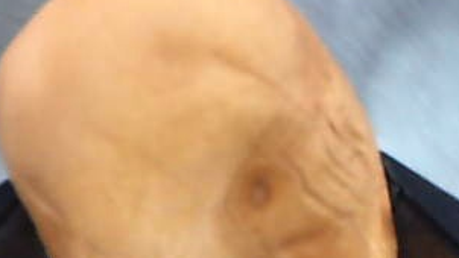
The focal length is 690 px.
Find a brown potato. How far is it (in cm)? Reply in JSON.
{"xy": [183, 134], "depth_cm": 9.1}
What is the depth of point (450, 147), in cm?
17.3
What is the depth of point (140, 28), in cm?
9.2
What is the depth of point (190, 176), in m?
0.09
